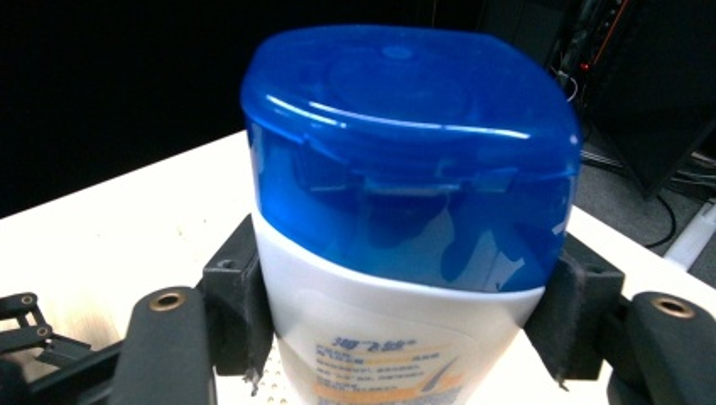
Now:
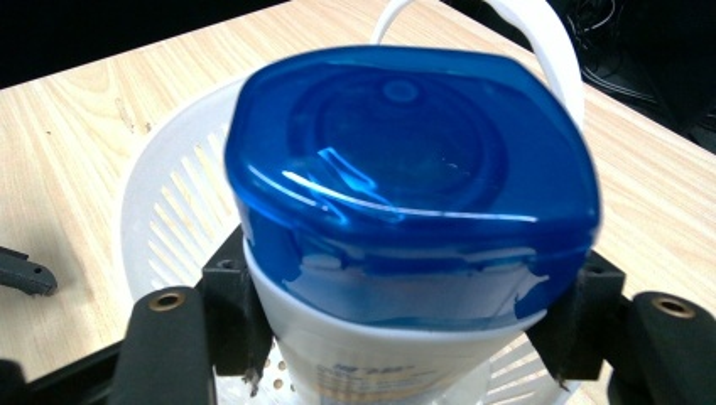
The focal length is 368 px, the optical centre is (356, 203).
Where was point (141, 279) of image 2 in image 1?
hidden
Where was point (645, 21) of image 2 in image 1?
[606, 97]
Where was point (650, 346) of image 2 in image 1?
on the gripper
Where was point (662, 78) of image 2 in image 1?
[626, 147]
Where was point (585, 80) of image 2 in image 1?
hidden
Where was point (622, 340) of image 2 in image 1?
on the gripper
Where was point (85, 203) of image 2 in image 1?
[126, 295]
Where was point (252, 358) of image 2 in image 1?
on the gripper
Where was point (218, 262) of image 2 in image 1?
on the gripper
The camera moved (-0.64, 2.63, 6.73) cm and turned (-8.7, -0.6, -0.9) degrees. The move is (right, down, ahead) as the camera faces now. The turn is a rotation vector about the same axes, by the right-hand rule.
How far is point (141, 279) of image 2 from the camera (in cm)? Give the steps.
Match in image 1: hidden, so can't triangulate
Estimated depth: about 11.2 cm
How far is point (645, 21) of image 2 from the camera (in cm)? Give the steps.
Match in image 1: (606, 97)
Lens distortion: small
With the camera's turn undone = (606, 97) rotated by (8.7, 0.6, 0.9) degrees = (629, 36)
Shift in x = 629 - 645 = -16 px
Pixels from centre = 629 - 356 = 273 px
Depth = (focal length * move right - pixels from centre * move ahead) / shift = (368 * (-0.64) - 273 * 6.73) / (-16) = (-235.52 - 1837.29) / (-16) = -2072.81 / (-16) = 129.6 cm
